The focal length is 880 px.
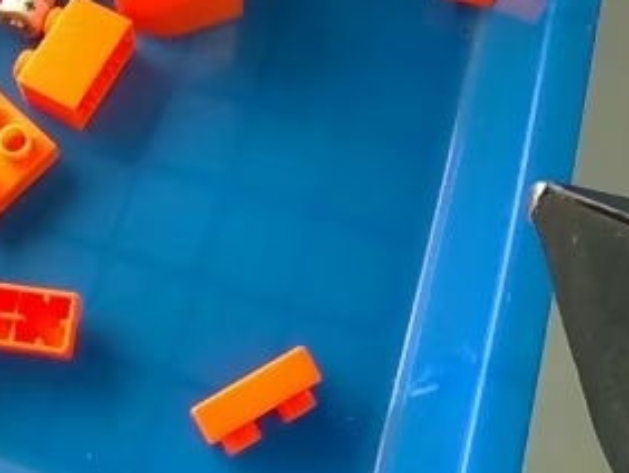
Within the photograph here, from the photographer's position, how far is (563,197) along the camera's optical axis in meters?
0.10

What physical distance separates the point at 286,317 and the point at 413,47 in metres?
0.08

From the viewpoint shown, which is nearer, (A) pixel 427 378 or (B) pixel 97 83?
(A) pixel 427 378

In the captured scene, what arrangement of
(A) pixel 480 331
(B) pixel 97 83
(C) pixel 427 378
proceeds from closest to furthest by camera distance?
(A) pixel 480 331
(C) pixel 427 378
(B) pixel 97 83

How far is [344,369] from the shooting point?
0.22 metres

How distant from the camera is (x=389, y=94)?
0.24 meters

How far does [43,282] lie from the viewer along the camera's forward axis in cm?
21.2

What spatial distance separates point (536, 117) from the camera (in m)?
0.18

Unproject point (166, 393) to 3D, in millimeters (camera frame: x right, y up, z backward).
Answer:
(-35, -37, -209)

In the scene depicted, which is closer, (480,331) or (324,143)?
(480,331)

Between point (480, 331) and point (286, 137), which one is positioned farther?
point (286, 137)

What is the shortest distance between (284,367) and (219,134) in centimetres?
6.4

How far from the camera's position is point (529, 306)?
6.66 inches

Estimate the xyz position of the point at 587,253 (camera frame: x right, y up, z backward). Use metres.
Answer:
(0.027, -0.002, -0.096)

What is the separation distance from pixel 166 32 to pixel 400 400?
0.11 m

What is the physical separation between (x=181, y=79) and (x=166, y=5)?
0.83 inches

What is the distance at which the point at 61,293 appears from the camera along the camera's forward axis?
20.0 cm

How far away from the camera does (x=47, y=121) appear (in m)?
0.22

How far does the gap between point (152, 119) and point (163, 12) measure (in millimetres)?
28

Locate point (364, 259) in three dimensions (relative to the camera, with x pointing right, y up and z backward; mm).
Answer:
(12, -6, -225)

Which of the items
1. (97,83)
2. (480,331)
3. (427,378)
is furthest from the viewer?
(97,83)

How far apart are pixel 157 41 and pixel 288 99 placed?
39 mm

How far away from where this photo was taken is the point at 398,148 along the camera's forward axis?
0.23 m
